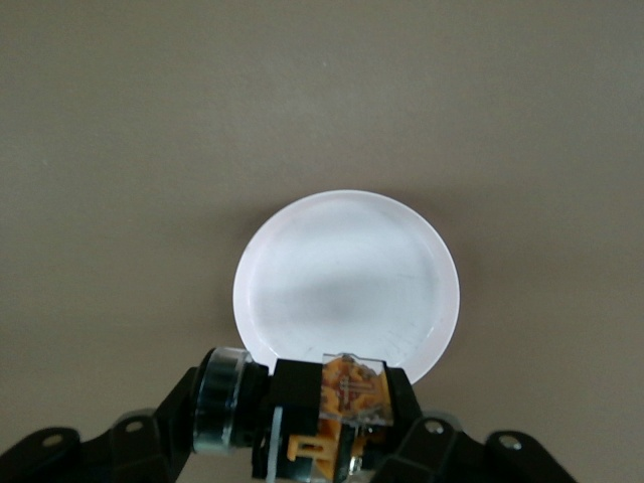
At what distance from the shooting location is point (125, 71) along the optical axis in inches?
11.93

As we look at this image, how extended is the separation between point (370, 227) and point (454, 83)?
13.0 cm

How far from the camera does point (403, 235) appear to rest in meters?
0.324

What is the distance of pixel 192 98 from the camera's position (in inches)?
12.07

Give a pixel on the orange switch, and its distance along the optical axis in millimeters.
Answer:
(336, 414), 119 millimeters

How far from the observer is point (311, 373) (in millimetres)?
134

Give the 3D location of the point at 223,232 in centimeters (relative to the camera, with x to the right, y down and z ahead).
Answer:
(-8.5, -0.9, 32.8)

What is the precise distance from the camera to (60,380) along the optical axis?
35.6cm

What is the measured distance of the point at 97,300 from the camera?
341 millimetres

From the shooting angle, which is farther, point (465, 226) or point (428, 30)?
point (465, 226)

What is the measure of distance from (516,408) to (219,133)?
1.170 ft

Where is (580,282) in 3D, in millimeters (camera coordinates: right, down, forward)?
(219, 33, 331)

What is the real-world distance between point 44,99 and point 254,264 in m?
0.212

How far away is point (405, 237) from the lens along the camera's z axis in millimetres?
325

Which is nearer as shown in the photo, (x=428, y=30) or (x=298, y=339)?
(x=428, y=30)

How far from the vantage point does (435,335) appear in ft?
1.098

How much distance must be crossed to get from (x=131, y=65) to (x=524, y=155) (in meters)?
0.320

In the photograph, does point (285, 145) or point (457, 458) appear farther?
point (285, 145)
